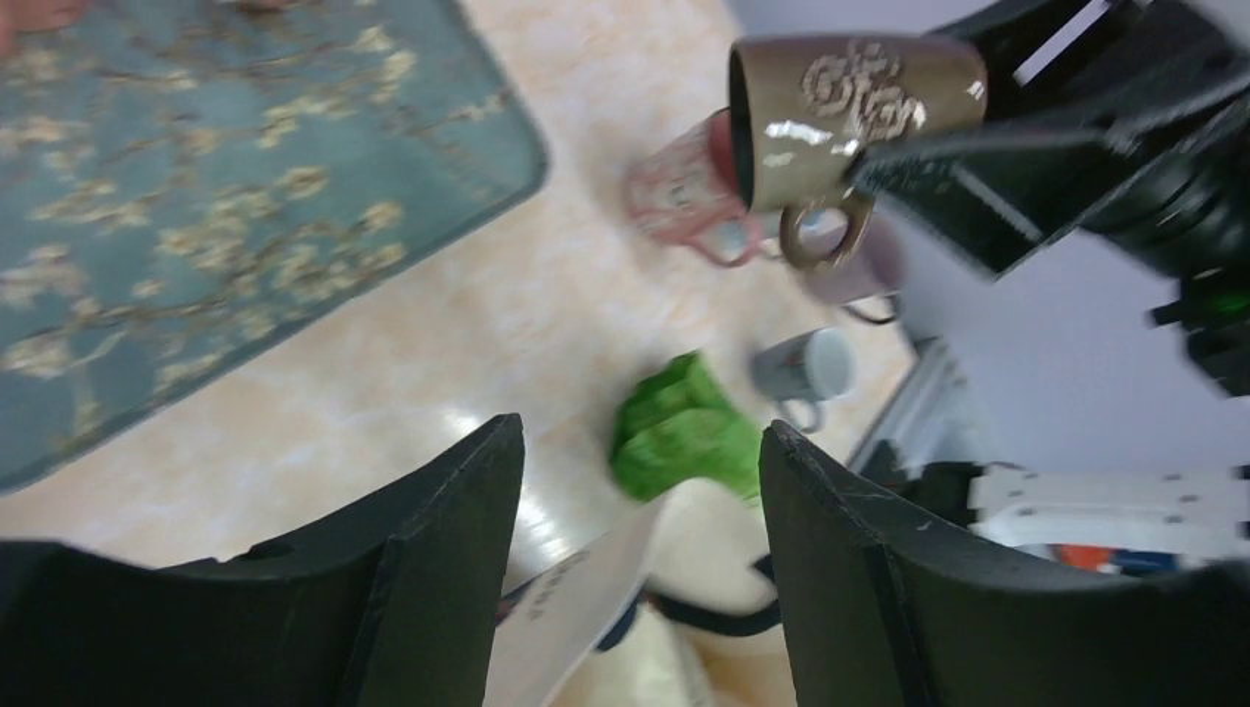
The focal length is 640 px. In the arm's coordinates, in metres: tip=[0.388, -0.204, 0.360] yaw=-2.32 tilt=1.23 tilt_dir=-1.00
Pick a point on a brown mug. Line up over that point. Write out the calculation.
Brown mug: at (855, 95)
Going straight down, the gripper lands at: (341, 500)
Gap right in the picture: about 0.084 m
Gap up in the picture: about 0.124 m
Picture right, in the arm's axes = (cos(yaw), sin(yaw)) = (cos(-2.32), sin(-2.32)) = (-0.681, -0.732)
Picture up, in the arm's axes = (-sin(yaw), cos(yaw)) = (0.732, -0.681)
Move = gap right * picture right + gap up * picture up = 0.084 * (-0.681, -0.732) + 0.124 * (0.732, -0.681) = (0.034, -0.146) m
New position = tip + move = (0.388, -0.204) + (0.034, -0.146) = (0.422, -0.350) m
Length of the move = sqrt(0.034^2 + (-0.146)^2) = 0.150 m
Lined up before the move (within 0.02 m)? 0.150 >= 0.02, so no
